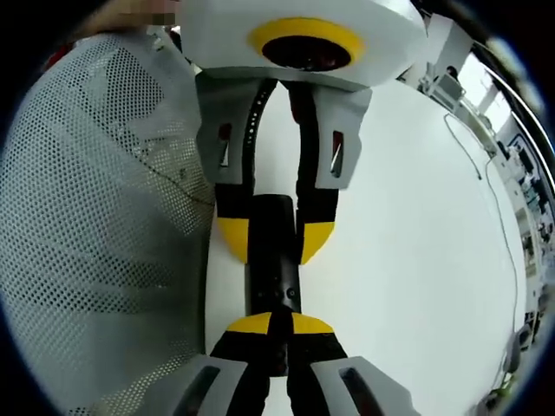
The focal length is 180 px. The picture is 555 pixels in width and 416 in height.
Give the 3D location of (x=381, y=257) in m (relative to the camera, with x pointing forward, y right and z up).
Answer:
(0.159, 0.103, -0.034)

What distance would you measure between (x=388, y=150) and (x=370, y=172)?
74mm

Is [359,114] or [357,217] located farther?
[357,217]

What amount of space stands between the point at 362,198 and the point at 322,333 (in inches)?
6.00

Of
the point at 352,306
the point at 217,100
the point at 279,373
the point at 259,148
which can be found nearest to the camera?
the point at 217,100

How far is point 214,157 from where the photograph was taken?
3.63 inches

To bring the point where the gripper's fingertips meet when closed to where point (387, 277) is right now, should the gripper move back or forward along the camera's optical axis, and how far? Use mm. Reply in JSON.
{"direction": "forward", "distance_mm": 24}

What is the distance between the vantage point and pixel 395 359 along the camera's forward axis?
0.117 metres

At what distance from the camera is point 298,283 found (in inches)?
5.49

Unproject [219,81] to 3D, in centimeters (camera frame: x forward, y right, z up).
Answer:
(6.6, -2.8, 7.0)

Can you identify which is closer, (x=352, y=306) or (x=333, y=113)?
(x=333, y=113)

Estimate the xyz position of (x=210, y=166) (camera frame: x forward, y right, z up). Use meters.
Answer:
(0.095, -0.038, 0.033)

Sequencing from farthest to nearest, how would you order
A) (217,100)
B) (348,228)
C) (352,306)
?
1. (348,228)
2. (352,306)
3. (217,100)

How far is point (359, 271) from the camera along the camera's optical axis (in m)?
0.153

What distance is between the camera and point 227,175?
99 mm

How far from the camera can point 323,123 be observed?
0.274 feet

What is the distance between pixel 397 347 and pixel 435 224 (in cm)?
16.5

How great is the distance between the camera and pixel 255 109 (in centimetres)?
8.2

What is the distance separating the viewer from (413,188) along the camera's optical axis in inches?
7.86

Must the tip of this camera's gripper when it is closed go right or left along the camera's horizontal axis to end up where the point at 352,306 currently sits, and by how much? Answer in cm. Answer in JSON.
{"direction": "right", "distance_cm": 5.4}

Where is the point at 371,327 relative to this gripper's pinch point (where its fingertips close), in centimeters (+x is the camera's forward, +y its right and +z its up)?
(0.5, 7.5, -3.9)

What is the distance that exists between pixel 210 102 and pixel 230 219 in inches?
2.86

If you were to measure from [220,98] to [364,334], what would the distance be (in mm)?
203

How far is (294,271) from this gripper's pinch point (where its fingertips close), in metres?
0.022

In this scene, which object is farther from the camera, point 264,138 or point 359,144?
point 264,138

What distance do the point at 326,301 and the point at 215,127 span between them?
149mm

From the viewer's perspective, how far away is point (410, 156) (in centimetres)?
22.8
